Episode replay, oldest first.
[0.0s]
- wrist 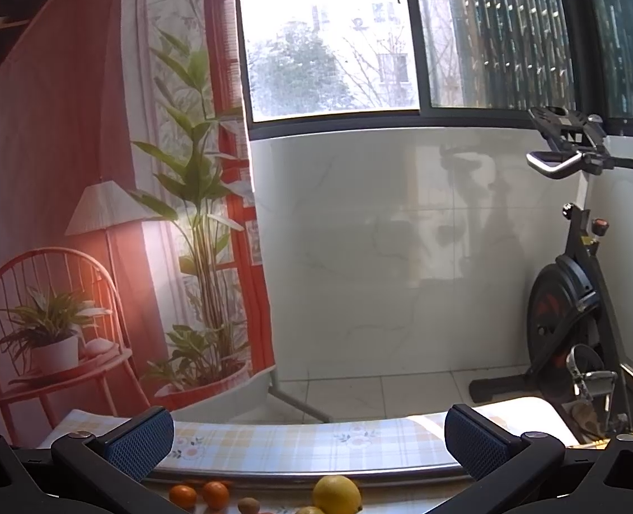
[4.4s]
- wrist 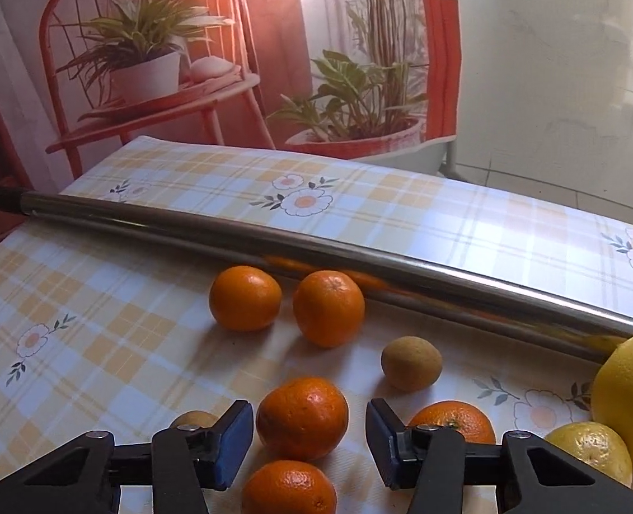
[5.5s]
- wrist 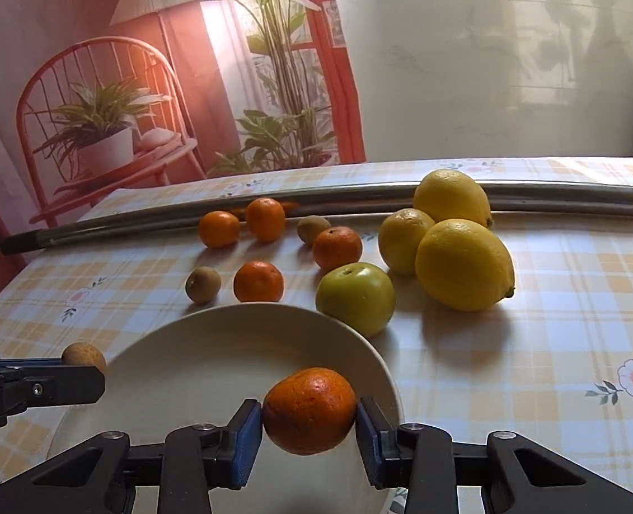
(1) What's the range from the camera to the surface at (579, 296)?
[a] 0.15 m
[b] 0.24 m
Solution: [b]
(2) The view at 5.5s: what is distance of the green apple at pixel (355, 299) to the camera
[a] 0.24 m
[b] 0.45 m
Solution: [a]
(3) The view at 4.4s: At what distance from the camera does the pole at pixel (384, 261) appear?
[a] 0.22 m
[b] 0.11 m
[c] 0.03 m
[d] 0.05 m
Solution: [a]
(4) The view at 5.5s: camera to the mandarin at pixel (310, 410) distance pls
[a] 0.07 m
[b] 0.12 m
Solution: [b]
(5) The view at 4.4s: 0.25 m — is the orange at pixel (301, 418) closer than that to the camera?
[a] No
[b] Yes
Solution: [b]
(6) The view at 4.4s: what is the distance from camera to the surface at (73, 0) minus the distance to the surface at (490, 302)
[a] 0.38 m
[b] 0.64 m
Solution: [a]
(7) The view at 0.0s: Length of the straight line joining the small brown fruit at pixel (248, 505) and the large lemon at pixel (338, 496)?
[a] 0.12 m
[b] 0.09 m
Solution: [a]
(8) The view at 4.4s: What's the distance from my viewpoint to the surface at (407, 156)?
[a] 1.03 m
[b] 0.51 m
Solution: [a]
